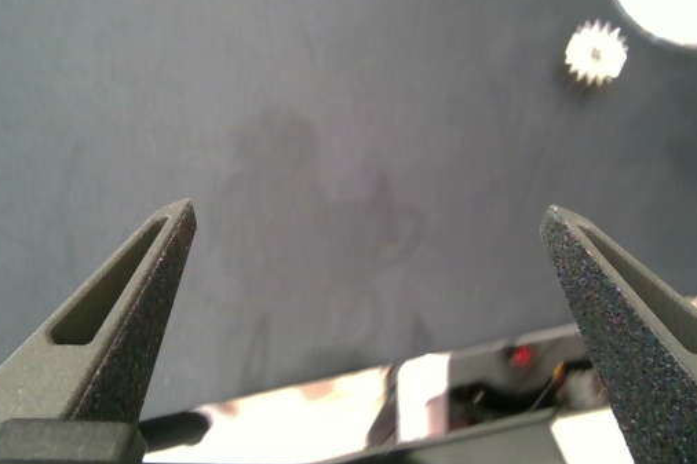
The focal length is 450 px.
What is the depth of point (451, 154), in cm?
34.1
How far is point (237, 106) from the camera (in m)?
0.344
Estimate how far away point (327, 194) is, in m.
0.332
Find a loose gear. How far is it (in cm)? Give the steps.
Pixel: (597, 51)
Endpoints: (567, 42), (622, 64)
Size in the image = √((622 − 567)² + (64 − 42)²) = 59 px
Actual size ≈ 4.3 cm
Depth = focal length × actual size / size in the image = 450 × 4.3 / 59 = 32.8 cm
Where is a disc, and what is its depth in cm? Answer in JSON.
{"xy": [663, 15], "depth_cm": 36.4}
